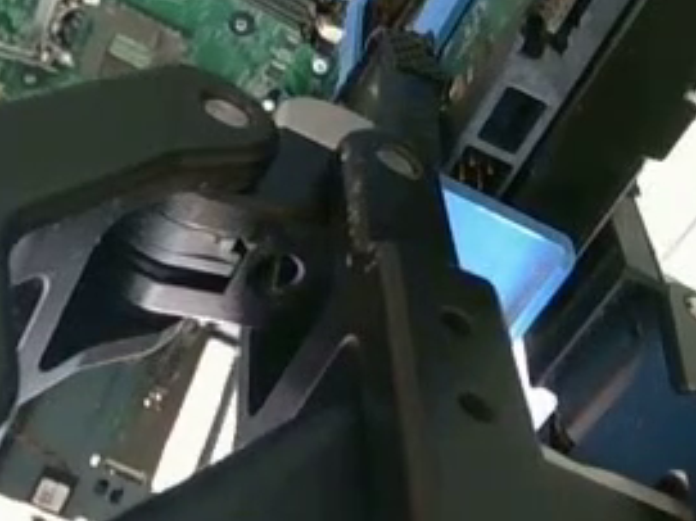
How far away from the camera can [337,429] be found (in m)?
0.082

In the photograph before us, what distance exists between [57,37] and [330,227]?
0.381m

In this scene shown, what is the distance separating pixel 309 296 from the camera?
0.363 ft

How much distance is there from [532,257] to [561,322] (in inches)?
0.53

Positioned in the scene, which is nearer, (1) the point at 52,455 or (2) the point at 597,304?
(2) the point at 597,304

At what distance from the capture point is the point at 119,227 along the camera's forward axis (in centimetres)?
10.6

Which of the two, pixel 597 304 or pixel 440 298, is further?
pixel 597 304

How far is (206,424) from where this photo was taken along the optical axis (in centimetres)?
50.8

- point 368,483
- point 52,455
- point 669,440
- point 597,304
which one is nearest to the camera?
point 368,483

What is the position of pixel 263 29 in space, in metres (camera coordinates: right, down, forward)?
(-0.037, -0.103, 0.450)

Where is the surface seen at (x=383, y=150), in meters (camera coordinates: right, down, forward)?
(0.004, -0.013, 0.120)

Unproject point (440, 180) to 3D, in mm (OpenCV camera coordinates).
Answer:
(11, -9, 118)

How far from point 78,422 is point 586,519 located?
0.406 m

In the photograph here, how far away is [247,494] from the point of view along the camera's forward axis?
0.073 meters

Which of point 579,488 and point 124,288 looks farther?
point 124,288

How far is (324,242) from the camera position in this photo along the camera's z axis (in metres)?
0.113

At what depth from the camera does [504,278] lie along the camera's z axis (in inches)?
5.03

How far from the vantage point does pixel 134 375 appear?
0.500 m

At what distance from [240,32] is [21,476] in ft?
0.676

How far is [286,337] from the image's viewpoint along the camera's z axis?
0.360 feet

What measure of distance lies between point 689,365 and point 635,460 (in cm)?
1.2

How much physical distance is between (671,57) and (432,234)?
0.039 metres

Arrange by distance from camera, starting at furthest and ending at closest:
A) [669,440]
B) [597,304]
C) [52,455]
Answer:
[52,455] → [597,304] → [669,440]
